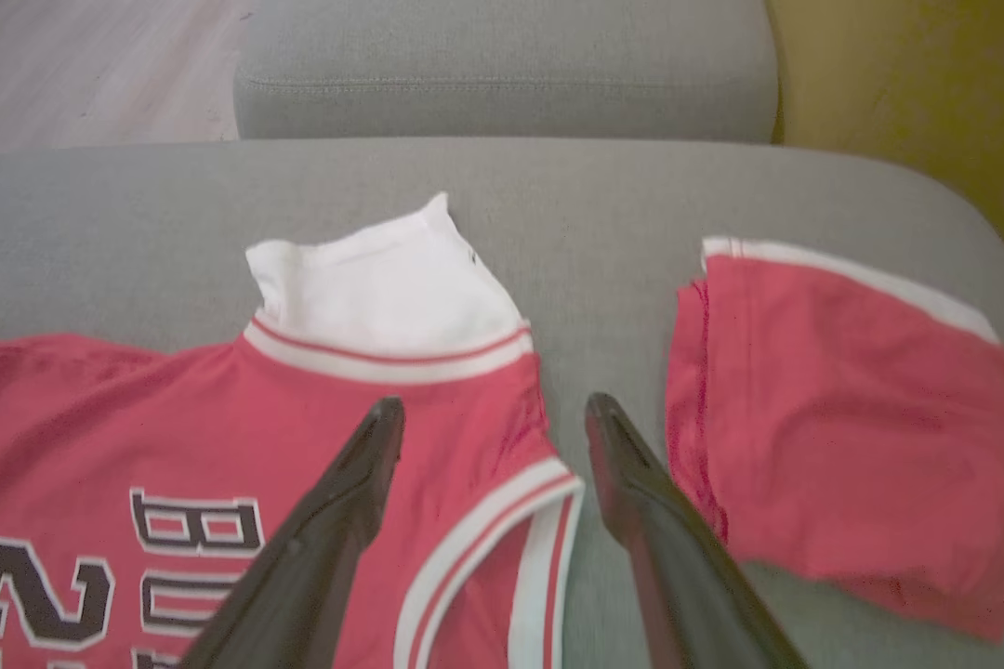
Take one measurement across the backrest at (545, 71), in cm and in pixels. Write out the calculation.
Physical span: about 54.2 cm
Edges: (237, 71), (776, 71)
Span in the image = 776 - 237 = 539 px
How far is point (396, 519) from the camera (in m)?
0.207
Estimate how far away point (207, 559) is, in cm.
21.0
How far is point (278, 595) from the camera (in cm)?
6.3
